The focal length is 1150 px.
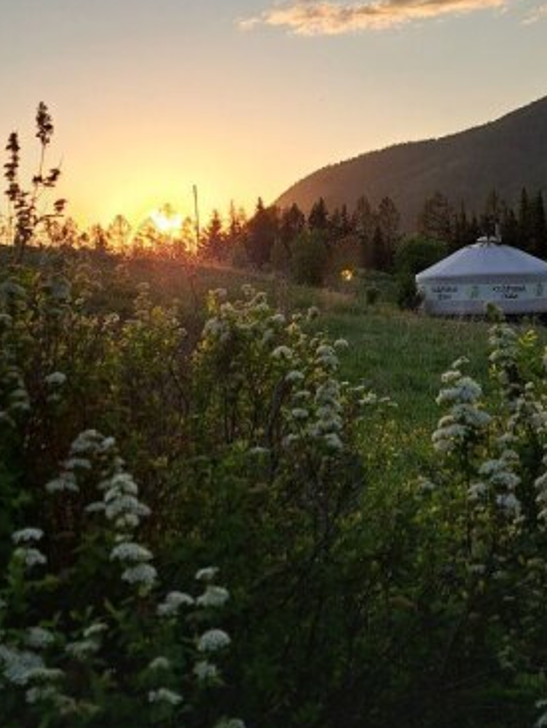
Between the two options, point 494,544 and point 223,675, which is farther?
point 494,544

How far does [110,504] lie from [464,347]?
1982 centimetres

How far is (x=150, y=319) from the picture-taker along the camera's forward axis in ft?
22.4

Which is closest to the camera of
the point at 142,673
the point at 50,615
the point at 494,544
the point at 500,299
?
the point at 142,673

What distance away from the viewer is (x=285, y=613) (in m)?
5.00

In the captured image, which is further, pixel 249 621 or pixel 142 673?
pixel 249 621

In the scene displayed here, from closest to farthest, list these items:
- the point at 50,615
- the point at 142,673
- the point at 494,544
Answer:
the point at 142,673, the point at 50,615, the point at 494,544

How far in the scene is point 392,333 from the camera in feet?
83.9

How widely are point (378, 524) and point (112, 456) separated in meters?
1.65

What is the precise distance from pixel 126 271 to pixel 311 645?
3977 millimetres

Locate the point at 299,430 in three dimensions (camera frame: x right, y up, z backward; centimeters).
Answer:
(13, -32, -579)

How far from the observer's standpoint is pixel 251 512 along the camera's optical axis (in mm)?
5495

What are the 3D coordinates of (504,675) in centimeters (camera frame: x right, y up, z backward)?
(99, -134, -520)

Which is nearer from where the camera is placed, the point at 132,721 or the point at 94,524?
the point at 132,721

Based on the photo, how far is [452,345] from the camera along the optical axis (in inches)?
942

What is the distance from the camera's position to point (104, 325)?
628 centimetres

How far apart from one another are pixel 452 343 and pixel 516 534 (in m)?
19.1

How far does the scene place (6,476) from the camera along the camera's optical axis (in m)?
4.55

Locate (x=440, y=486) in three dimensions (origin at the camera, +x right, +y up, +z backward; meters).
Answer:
(0.87, -0.63, -6.14)

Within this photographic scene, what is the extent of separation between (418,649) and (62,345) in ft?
7.14

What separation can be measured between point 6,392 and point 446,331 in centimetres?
2278

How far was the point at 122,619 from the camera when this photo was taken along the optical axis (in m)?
3.91

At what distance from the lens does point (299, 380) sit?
6.22 metres
